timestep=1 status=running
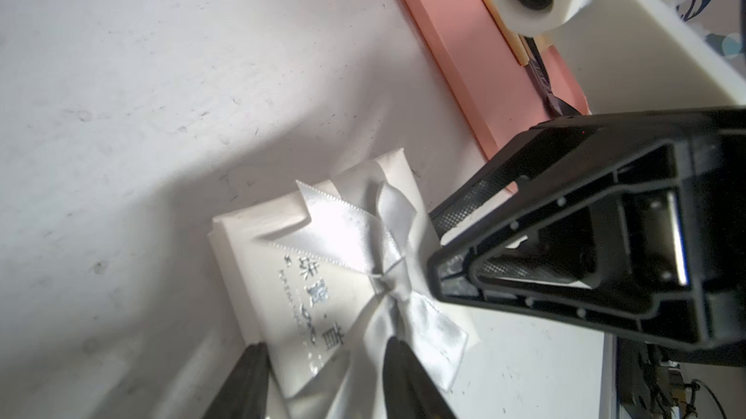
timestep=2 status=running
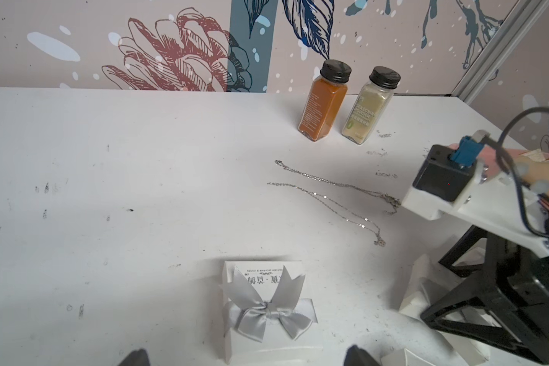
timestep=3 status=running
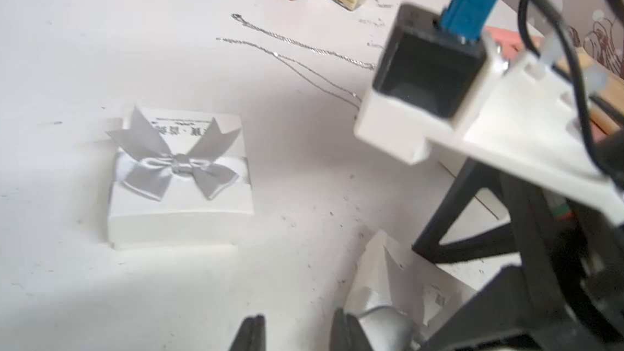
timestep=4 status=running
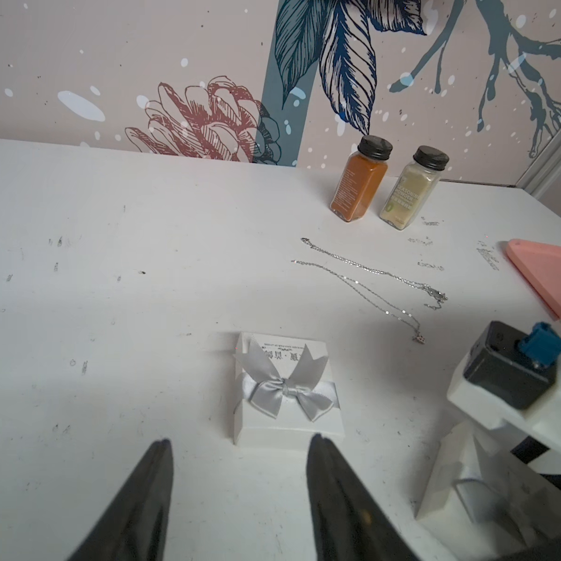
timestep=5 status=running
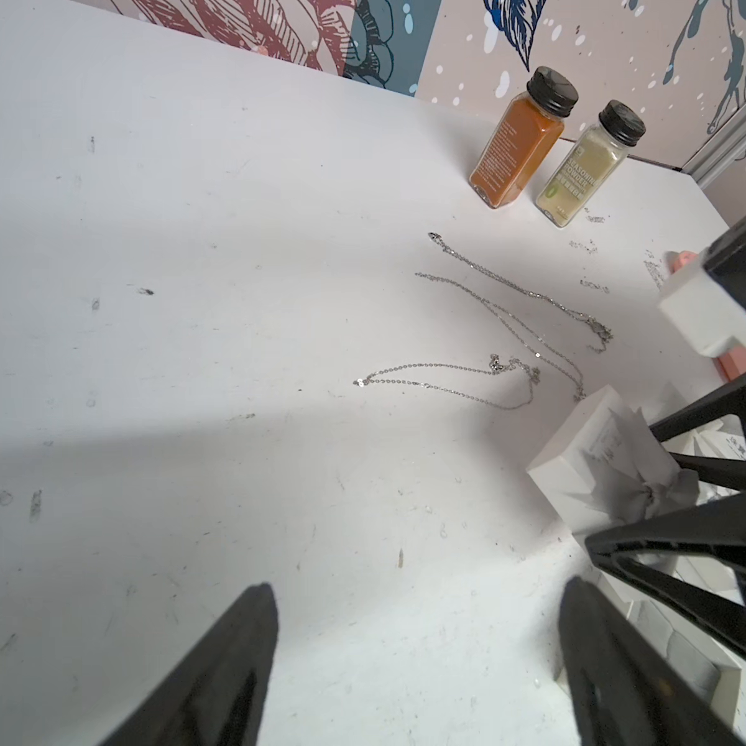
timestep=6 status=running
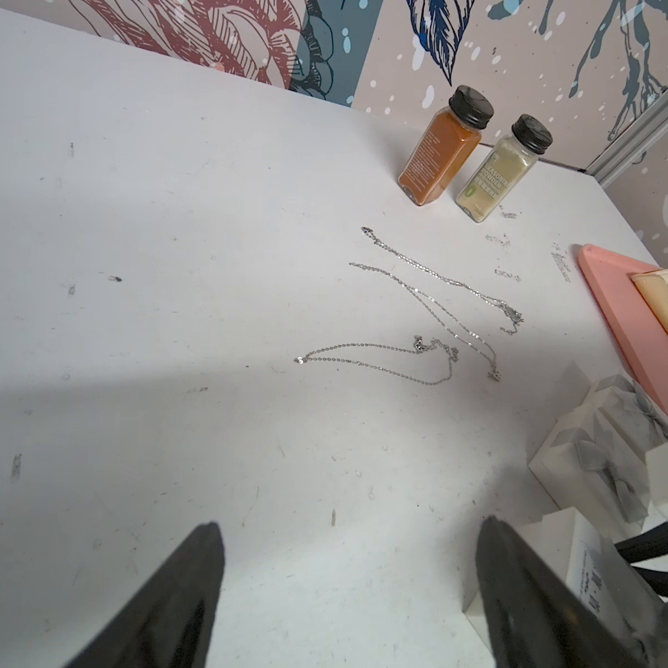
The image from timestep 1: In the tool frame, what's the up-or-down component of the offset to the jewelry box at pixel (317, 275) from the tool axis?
1.5 centimeters up

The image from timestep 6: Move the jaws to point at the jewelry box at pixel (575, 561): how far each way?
12.0 centimeters right; 10.6 centimeters down

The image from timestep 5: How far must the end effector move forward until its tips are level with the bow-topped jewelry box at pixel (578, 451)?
About 10.1 centimeters

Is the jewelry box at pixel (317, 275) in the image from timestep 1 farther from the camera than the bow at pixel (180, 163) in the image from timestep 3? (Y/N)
N

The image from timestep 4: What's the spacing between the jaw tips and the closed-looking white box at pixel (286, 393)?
About 13.7 centimeters

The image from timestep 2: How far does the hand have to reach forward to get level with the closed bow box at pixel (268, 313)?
About 8.7 centimeters

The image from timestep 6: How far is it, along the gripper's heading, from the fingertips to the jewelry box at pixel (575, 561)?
About 6.3 centimeters

